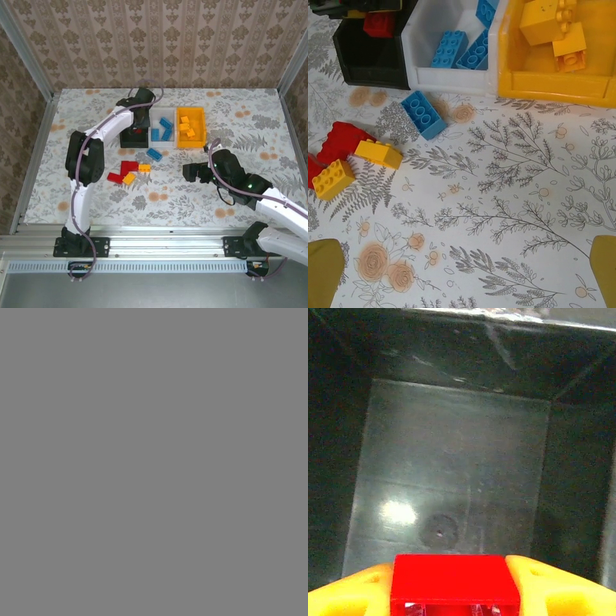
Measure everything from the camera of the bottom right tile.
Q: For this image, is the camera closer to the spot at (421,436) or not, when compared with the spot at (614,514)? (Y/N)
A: N.
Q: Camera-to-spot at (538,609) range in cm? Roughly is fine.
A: 6
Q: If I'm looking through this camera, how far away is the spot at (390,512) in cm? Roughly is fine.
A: 16
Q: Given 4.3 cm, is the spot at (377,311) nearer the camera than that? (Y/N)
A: N.
